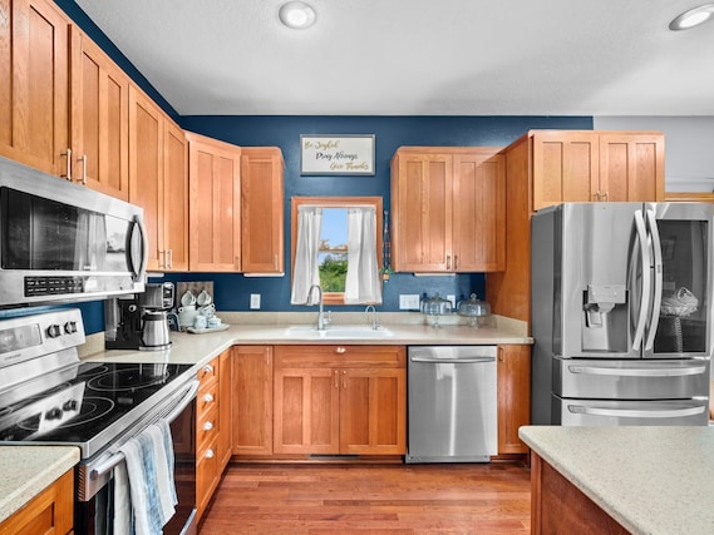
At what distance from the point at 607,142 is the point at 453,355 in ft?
5.84

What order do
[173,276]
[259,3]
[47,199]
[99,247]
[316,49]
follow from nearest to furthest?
[47,199] < [99,247] < [259,3] < [316,49] < [173,276]

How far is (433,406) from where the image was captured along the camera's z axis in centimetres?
269

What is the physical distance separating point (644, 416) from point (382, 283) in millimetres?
1935

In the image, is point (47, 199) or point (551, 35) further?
point (551, 35)

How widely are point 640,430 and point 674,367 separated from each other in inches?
67.4

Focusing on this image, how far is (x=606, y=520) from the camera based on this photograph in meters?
0.83

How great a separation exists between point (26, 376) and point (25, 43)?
115 centimetres

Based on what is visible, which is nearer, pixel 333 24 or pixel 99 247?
pixel 99 247

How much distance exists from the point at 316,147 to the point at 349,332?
5.08ft

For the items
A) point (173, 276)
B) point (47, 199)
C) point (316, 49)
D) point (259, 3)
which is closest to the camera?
point (47, 199)

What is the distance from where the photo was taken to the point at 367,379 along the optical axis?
2.70 metres

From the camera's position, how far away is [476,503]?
2317 millimetres

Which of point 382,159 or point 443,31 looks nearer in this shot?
point 443,31

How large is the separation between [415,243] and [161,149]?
1.83m

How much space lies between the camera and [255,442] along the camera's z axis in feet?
8.79

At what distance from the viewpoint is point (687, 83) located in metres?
2.85

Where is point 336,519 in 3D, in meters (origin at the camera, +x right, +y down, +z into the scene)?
(-0.11, 1.35, 2.15)

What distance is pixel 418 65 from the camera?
8.44 feet

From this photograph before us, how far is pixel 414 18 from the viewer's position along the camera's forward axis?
6.90 feet

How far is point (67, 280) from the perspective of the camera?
1364 mm

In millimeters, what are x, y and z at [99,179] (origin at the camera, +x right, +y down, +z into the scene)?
(-1082, -370, 1675)

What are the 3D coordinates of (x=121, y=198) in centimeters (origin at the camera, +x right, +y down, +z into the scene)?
(-110, -32, 185)
